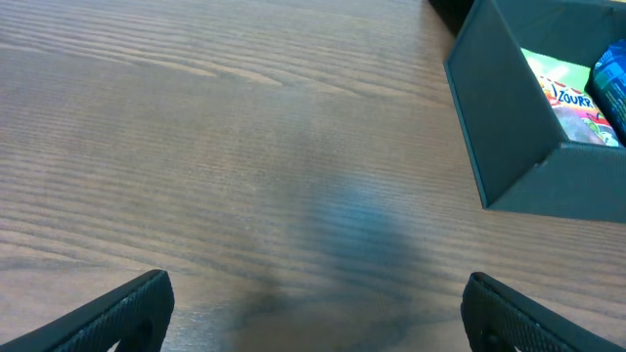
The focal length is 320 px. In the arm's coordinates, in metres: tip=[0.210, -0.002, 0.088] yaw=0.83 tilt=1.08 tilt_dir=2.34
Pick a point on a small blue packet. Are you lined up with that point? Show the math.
Small blue packet: at (609, 68)
Going straight down, the gripper lands at: (294, 341)
Gap right in the picture ~ 0.292 m
Gap up in the picture ~ 0.235 m
Picture right, in the arm's axes = (cos(yaw), sin(yaw)) = (cos(0.83), sin(0.83)) = (0.675, 0.738)
Picture up, in the arm's axes = (-sin(yaw), cos(yaw)) = (-0.738, 0.675)
Move = gap right * picture right + gap up * picture up = 0.292 * (0.675, 0.738) + 0.235 * (-0.738, 0.675) = (0.024, 0.374) m
Goal = tip + move = (0.210, -0.002) + (0.024, 0.374) = (0.234, 0.372) m
Length of the move = sqrt(0.024**2 + 0.374**2) = 0.375 m
Lined up (within 0.02 m)? 0.375 >= 0.02, so no
